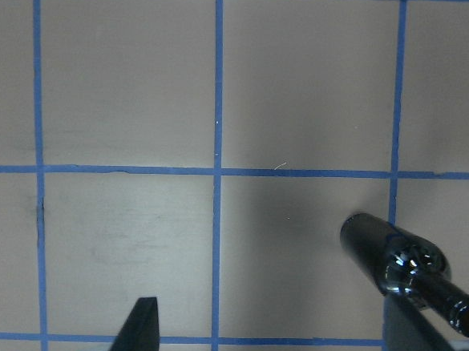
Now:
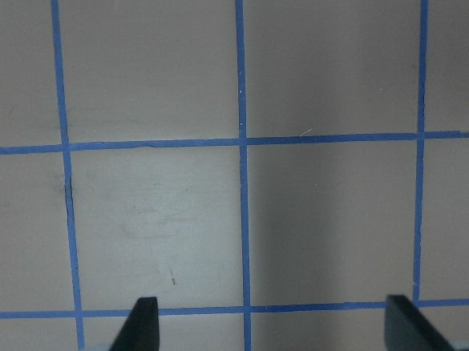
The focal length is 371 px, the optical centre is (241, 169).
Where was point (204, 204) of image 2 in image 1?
[176, 232]
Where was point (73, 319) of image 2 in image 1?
[38, 342]
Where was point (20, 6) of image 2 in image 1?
[3, 27]
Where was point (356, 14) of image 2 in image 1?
[334, 53]
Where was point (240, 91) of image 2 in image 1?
[217, 122]
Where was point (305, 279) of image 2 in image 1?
[274, 312]
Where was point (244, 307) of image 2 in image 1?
[212, 338]
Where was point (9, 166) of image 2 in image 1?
out of view
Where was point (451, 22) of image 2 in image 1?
[427, 64]
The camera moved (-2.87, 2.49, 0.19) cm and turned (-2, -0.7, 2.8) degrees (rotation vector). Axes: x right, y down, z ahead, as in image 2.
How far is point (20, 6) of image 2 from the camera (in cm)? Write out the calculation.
Match in image 1: (3, 27)
Lens distortion: small
Without the rotation = (3, 27) rotated by (2, 0.7, -2.8) degrees = (-1, 25)
Shift in x = -1 − 20 = -21 px
Pixels from centre = -1 − 241 = -242 px
Depth = (focal length × move right − pixels from centre × move ahead) ÷ shift = (371 × (-2.87) − (-242) × 0.19) ÷ (-21) = (-1064.77 − (-45.98)) ÷ (-21) = -1018.79 ÷ (-21) = 48.5 cm
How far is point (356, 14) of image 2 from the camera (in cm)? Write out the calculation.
Match in image 1: (334, 53)
Lens distortion: small
Without the rotation = (334, 53) rotated by (2, 0.7, -2.8) degrees = (334, 34)
Shift in x = 334 − 356 = -22 px
Pixels from centre = 334 − 241 = 93 px
Depth = (focal length × move right − pixels from centre × move ahead) ÷ shift = (371 × (-2.87) − 93 × 0.19) ÷ (-22) = (-1064.77 − 17.67) ÷ (-22) = -1082.44 ÷ (-22) = 49.2 cm
